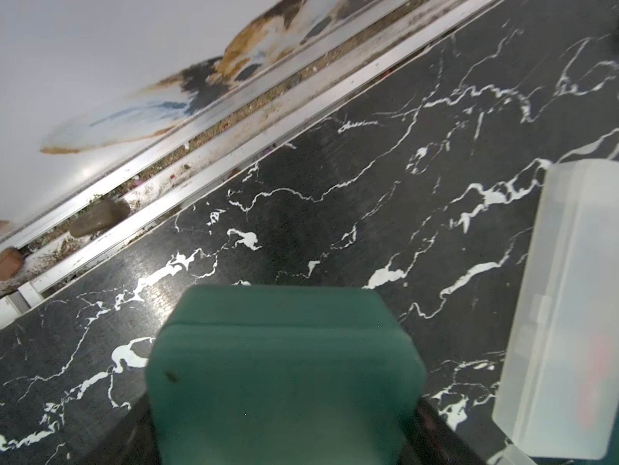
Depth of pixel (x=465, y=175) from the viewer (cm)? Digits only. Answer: 19.6
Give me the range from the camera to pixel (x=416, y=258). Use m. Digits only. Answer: 0.196
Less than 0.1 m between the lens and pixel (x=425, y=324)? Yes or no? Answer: no
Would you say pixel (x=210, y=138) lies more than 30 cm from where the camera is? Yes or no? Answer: no
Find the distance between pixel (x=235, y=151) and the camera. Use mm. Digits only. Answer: 169
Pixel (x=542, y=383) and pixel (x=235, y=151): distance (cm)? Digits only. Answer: 26.1
